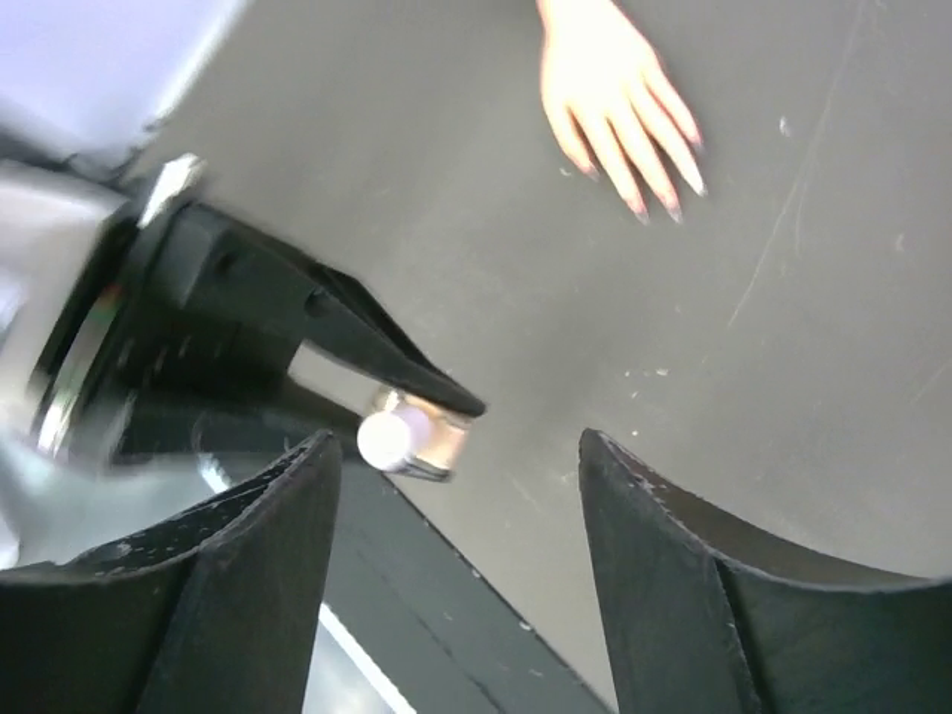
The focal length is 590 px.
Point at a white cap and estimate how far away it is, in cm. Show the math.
Pixel: (391, 438)
Opposite edges: (365, 461), (417, 409)
Size in the image = √((417 - 365)² + (461 - 409)²) = 74 px
Physical size ≈ 2.4 cm
Depth = focal length × physical size / size in the image = 590 × 2.4 / 74 = 19.1 cm
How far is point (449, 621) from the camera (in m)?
0.454
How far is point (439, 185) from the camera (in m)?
0.505
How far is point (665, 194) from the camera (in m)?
0.429
